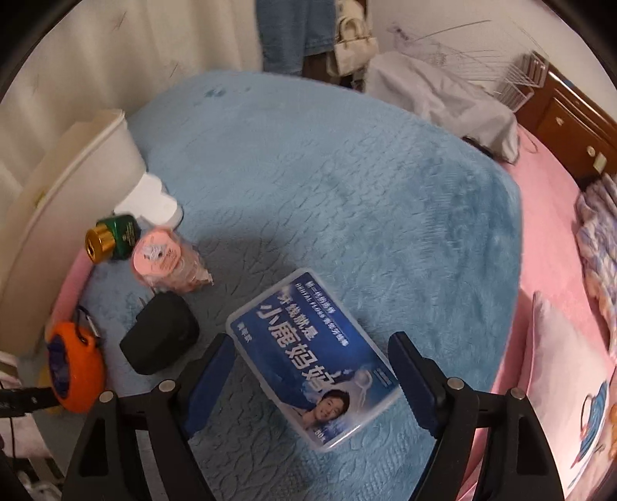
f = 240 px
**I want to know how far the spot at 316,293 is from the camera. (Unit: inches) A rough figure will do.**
~5in.

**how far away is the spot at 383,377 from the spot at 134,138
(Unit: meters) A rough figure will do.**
~0.43m.

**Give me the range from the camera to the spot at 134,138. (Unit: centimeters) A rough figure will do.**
~25cm.

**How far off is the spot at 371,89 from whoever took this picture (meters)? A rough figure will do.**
~0.55m.

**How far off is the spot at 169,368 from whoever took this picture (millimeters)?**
~134mm.

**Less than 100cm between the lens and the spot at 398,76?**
Yes.

